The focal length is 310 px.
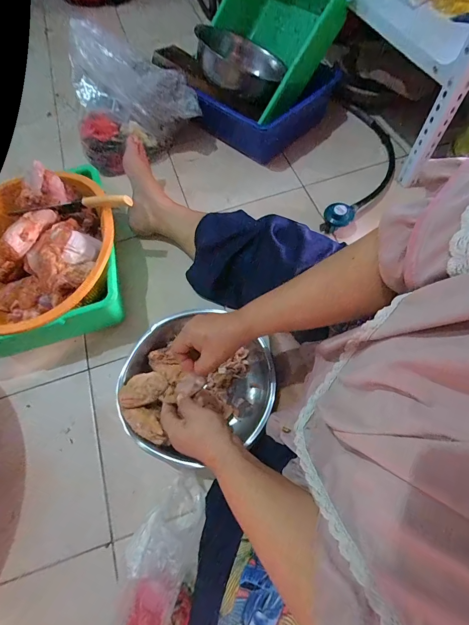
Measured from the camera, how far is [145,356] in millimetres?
576

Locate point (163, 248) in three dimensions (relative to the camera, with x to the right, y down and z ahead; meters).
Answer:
(-0.168, -0.152, 0.736)

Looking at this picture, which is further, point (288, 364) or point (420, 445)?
point (288, 364)

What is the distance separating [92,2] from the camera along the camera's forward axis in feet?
4.208

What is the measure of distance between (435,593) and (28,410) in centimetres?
65.6

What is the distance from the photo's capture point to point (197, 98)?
787 mm

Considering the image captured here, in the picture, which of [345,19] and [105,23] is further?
[105,23]

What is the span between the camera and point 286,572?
0.291m

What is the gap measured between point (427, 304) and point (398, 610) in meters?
0.209

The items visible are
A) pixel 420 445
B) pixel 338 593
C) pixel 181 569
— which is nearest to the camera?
pixel 420 445

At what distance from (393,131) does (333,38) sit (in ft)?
1.040

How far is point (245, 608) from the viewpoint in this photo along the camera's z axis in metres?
0.310

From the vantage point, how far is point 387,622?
0.211 metres

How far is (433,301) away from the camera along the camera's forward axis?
0.234 metres

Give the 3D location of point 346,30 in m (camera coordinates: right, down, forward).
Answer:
(0.301, -0.757, 0.839)

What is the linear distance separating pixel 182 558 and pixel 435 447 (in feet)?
1.307

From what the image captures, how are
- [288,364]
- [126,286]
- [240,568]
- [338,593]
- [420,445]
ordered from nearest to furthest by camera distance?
[420,445] → [338,593] → [240,568] → [288,364] → [126,286]

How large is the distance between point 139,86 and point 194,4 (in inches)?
34.56

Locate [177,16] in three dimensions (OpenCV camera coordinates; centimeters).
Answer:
(-22.4, -117.5, 123.9)

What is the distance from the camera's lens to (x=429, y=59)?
0.595 metres

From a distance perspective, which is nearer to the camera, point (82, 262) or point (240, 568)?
point (240, 568)

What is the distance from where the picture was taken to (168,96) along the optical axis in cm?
76.7

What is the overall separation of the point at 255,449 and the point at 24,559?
16.04 inches
